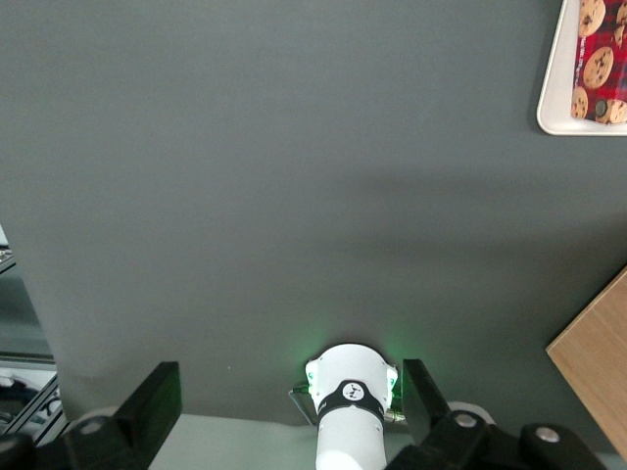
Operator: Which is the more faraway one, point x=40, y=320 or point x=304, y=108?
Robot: Point x=40, y=320
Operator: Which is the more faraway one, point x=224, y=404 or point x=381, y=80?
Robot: Point x=224, y=404
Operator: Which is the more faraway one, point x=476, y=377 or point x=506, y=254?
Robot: Point x=476, y=377
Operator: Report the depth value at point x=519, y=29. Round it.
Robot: 20 inches
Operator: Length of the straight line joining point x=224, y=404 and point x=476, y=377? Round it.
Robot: 22 inches
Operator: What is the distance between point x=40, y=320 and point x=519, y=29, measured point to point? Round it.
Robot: 40 inches
